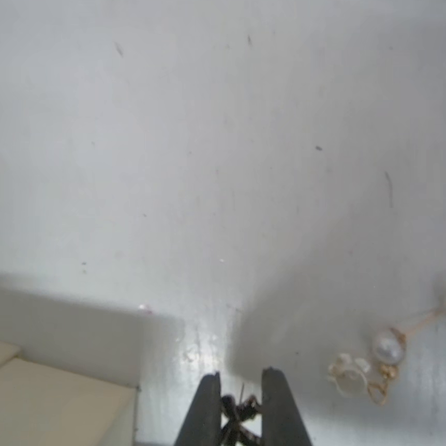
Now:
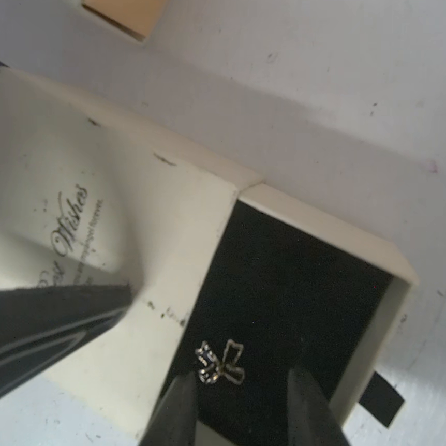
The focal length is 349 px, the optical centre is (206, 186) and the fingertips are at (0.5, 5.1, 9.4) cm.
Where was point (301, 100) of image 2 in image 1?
[27, 272]
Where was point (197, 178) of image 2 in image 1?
out of view
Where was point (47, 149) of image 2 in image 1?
out of view
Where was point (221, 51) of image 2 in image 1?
out of view
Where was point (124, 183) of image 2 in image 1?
out of view
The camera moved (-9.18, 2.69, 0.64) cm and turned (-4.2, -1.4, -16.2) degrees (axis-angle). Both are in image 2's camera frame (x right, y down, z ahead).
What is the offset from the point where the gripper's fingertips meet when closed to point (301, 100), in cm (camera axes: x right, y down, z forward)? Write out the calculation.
In image 1: (27, 272)
Lens distortion: small
Without the rotation = (27, 272) rotated by (4.2, 1.4, 16.2) degrees = (26, 194)
Shift in x = 26 - 301 = -275 px
Pixels from centre = 26 - 206 = -180 px
Depth = (focal length · move right - pixels from centre · move ahead) / shift = (349 · (-9.18) - (-180) · 0.64) / (-275) = (-3203.82 - (-115.2)) / (-275) = -3088.62 / (-275) = 11.2 cm
Right of the camera ≈ 3.0 cm
Down from the camera ≈ -2.6 cm
From the fingertips = (right, down, depth) - fingertips = (3.0, -2.6, 11.2) - (0.5, 5.1, 9.4) = (2.5, -7.7, 1.8) cm
If I closed now, would that point be between the fingertips? no
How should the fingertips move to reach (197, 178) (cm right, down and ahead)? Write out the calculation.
In image 1: out of view, so can't triangulate
Estimated depth ≈ 9.0 cm
Right of the camera = (x - centre x) · depth / focal length = (197 - 206) · 9.0 / 349 = -0.2 cm
Down from the camera = (y - centre y) · depth / focal length = (178 - 186) · 9.0 / 349 = -0.2 cm
From the fingertips = (right, down, depth) - fingertips = (-0.2, -0.2, 9.0) - (0.5, 5.1, 9.4) = (-0.7, -5.3, -0.4) cm
If I closed now, would that point be between the fingertips? no
